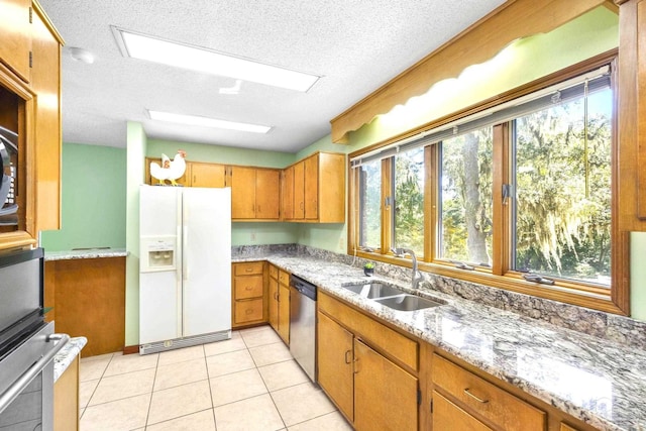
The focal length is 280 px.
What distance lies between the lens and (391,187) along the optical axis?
2.72m

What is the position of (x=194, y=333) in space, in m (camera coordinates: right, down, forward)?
(-1.47, 1.35, 3.19)

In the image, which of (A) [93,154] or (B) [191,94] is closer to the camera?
(B) [191,94]

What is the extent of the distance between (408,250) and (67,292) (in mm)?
3440

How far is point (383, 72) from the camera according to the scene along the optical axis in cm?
201

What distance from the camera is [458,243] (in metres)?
2.04

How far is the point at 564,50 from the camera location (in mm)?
1357

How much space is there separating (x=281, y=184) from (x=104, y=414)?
3136mm

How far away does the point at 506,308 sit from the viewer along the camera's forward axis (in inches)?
61.8

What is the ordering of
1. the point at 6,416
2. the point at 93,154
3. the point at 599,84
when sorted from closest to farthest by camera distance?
the point at 6,416 < the point at 599,84 < the point at 93,154

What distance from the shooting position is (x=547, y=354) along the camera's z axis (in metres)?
1.07

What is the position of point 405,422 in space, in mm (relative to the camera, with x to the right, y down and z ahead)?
(418, 1052, 1418)

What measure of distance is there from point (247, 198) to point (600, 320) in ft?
12.3

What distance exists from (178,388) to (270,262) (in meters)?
1.63

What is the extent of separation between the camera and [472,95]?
5.94 feet

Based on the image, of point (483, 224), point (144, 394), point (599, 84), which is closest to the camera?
point (599, 84)

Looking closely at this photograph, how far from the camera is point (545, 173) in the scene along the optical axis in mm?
1528

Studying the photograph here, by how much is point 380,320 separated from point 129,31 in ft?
7.15

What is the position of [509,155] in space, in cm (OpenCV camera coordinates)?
(112, -36, 168)

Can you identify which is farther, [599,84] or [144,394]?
[144,394]

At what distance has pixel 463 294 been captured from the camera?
182 cm

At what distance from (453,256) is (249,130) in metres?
2.68

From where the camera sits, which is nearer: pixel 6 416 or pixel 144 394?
pixel 6 416
